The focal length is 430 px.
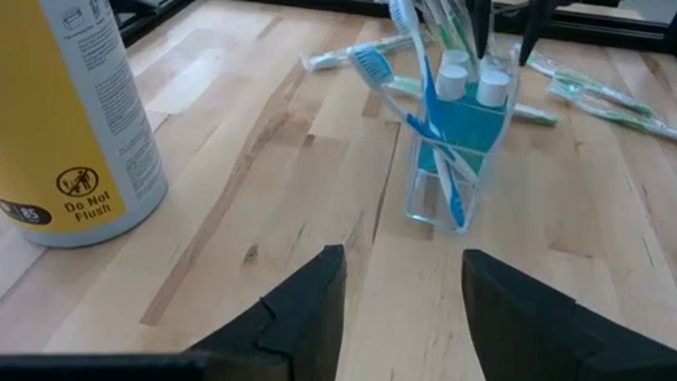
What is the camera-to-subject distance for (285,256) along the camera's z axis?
1.038 ft

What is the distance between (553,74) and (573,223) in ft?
0.852

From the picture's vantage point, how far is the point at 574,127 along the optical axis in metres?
0.444

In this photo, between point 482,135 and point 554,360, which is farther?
point 482,135

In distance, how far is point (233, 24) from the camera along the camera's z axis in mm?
623

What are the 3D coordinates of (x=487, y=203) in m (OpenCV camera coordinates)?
(0.126, 0.011, 0.358)

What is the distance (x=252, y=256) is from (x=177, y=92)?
25.2cm

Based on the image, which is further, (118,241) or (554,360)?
(118,241)

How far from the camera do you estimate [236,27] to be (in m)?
0.619

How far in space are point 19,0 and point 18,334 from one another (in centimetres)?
19.0

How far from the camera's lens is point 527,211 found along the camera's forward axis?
1.148ft

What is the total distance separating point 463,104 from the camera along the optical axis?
305mm

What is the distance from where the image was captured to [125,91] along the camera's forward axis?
0.289m

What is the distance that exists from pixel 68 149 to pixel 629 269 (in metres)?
0.390

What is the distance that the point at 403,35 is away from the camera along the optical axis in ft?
1.936

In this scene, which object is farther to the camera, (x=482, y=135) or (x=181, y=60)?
(x=181, y=60)

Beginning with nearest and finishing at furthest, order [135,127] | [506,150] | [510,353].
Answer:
[510,353] → [135,127] → [506,150]

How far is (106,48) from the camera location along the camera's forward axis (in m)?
0.266

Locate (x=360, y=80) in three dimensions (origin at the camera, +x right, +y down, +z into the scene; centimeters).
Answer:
(2.7, -12.9, 51.0)

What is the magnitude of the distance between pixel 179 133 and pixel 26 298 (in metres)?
0.192

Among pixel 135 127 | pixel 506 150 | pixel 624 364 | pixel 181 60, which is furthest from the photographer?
pixel 181 60

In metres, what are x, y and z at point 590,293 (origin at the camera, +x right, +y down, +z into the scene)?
(0.177, 0.072, 0.292)

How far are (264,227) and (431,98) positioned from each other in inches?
6.26
